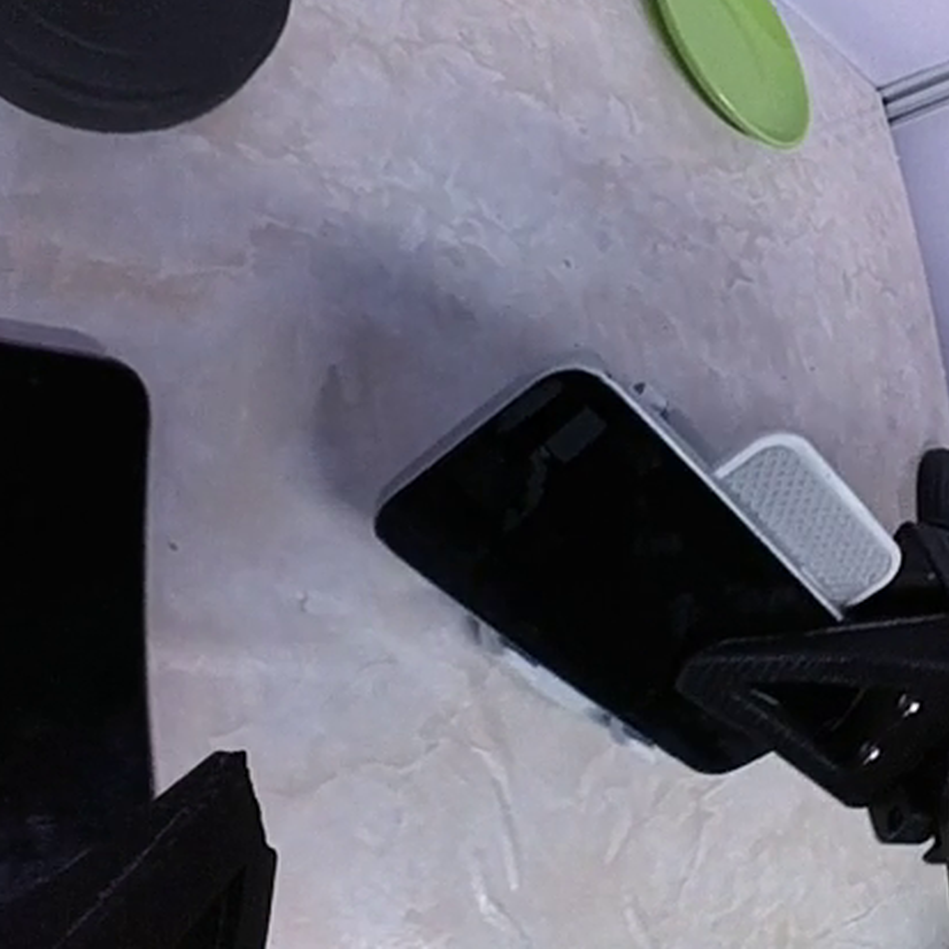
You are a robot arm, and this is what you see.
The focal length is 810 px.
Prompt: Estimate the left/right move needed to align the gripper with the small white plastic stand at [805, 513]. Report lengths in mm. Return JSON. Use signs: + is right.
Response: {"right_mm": 52}

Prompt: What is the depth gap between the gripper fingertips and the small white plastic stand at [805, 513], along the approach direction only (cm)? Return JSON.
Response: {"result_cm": 10.2}

